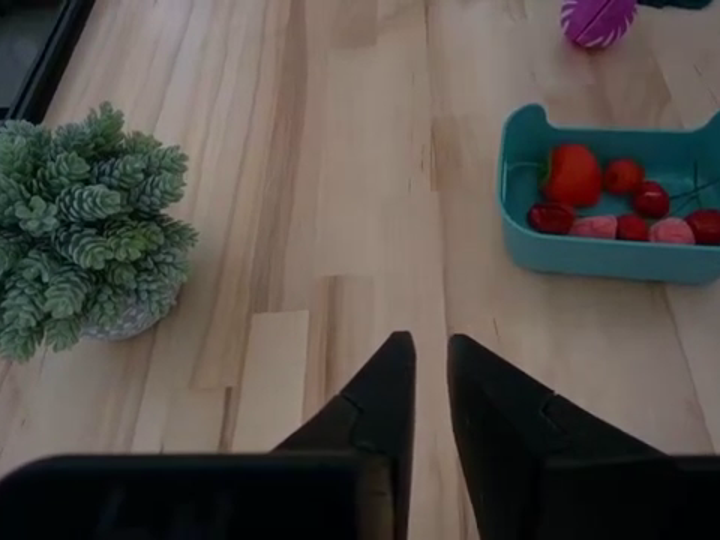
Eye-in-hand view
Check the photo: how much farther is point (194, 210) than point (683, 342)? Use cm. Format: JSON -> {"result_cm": 12.1}
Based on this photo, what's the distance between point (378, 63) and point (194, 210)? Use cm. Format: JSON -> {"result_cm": 21.1}
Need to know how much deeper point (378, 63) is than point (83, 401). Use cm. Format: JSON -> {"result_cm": 11.2}
